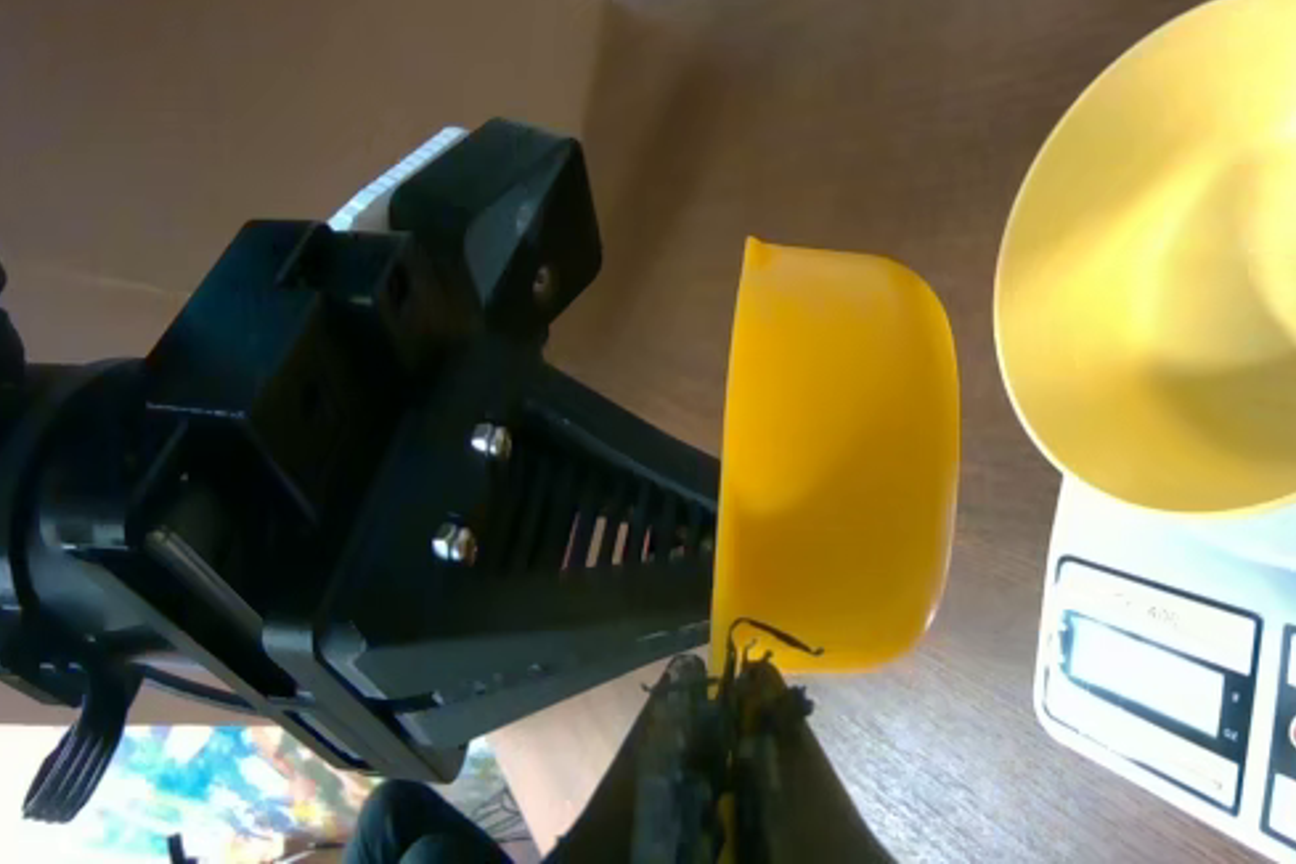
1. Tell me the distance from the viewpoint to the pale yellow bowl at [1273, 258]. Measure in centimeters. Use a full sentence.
The pale yellow bowl at [1273, 258] sits 22.1 centimeters from the camera.
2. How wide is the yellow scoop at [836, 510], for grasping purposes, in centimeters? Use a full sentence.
The yellow scoop at [836, 510] has a width of 3.3 centimeters.
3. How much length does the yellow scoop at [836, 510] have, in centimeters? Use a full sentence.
Lengthwise, the yellow scoop at [836, 510] comes in at around 6.0 centimeters.
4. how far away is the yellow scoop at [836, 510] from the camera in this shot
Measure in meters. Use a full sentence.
Looking through the camera, the yellow scoop at [836, 510] is about 0.118 meters away.
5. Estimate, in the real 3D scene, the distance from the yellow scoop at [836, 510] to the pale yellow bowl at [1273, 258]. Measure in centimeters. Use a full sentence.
distance from the yellow scoop at [836, 510] to the pale yellow bowl at [1273, 258] is roughly 17.0 centimeters
